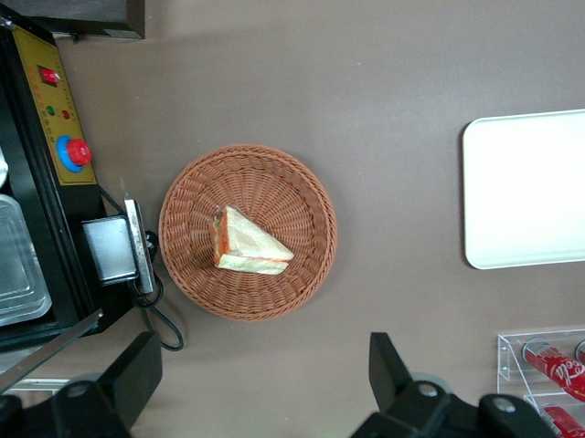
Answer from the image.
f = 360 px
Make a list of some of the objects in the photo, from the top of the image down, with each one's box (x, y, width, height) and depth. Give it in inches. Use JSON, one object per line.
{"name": "black machine", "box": [0, 4, 133, 349], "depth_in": 19.8}
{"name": "white tray", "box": [463, 110, 122, 159], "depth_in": 24.2}
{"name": "brown wicker basket", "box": [159, 145, 178, 175], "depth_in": 23.8}
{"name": "clear plastic container", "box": [0, 194, 51, 133], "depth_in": 21.2}
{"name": "sandwich", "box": [209, 206, 84, 69], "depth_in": 20.6}
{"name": "clear plastic container", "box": [497, 328, 88, 97], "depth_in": 26.3}
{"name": "red soda can", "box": [522, 339, 63, 63], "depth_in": 22.7}
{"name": "clear plastic container", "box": [3, 379, 66, 30], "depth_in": 26.7}

